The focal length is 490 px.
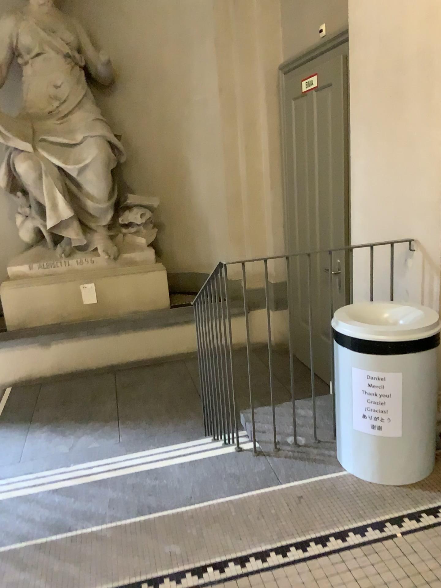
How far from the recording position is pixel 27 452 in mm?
3557

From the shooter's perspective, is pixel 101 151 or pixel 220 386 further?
pixel 101 151

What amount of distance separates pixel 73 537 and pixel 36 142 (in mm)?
3565

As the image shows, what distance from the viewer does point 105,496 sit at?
2225 millimetres

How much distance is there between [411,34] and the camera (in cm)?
220

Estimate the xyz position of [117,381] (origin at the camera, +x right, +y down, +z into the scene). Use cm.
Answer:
(-99, 85, 466)

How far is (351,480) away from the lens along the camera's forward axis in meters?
2.23

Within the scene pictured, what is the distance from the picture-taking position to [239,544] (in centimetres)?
189

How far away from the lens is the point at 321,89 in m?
3.65

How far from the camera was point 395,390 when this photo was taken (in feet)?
6.72

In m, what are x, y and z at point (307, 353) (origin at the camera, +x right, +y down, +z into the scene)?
(0.79, 0.56, 4.49)

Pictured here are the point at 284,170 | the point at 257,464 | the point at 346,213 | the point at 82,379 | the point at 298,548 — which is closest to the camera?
the point at 298,548

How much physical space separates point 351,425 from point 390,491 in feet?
1.05

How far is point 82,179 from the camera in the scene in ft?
15.0

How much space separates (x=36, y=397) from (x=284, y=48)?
12.6 feet

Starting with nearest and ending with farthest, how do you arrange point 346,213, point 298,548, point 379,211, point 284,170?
point 298,548, point 379,211, point 346,213, point 284,170

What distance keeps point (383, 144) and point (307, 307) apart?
207 cm

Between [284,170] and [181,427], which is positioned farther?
[284,170]

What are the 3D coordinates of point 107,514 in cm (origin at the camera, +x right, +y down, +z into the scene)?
(-49, 96, 211)

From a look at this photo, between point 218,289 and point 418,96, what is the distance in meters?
1.29

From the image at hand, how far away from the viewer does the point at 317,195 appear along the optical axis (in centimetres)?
396

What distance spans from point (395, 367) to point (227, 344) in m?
0.79

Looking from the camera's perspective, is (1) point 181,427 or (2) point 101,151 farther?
(2) point 101,151
